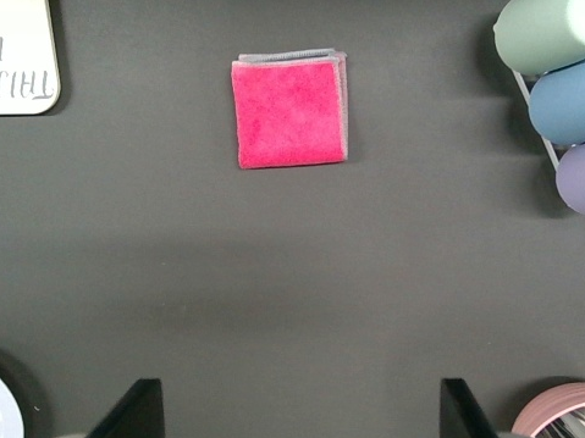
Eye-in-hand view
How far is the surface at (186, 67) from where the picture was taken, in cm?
around 52.8 cm
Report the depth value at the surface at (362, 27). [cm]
around 50.1 cm
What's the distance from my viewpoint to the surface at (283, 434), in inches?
around 24.0 in
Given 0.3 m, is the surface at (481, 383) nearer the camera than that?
no
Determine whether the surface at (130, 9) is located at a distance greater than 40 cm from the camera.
yes
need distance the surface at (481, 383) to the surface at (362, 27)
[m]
around 0.446 m
